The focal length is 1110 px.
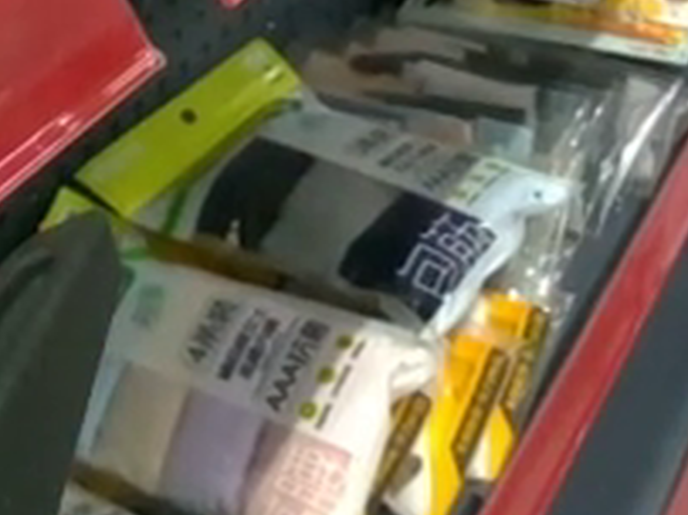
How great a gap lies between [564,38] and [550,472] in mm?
379

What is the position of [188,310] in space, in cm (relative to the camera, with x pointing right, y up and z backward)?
(-7.5, -2.8, -58.3)

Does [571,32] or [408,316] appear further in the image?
[571,32]

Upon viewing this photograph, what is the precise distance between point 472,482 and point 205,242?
0.191m

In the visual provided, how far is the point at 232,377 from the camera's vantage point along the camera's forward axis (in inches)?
21.79

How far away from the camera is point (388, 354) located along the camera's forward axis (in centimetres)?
53.6

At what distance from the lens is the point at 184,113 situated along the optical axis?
0.689 meters

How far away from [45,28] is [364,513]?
0.400 metres

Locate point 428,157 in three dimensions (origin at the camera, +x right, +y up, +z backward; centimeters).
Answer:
(5.0, 5.4, -62.1)

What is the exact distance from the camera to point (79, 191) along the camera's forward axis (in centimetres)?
64.0

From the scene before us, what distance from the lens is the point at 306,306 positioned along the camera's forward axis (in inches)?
22.32

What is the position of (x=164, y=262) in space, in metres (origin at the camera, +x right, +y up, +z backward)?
(-0.093, -0.004, -0.624)

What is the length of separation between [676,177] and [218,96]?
0.306 metres

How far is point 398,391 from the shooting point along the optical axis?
0.540 m

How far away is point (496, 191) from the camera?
1.950 feet

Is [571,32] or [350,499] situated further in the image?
[571,32]

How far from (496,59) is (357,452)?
14.91 inches

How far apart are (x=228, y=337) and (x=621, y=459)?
1.869ft

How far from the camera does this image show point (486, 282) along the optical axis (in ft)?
1.956

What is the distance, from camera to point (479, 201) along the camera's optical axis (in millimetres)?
587
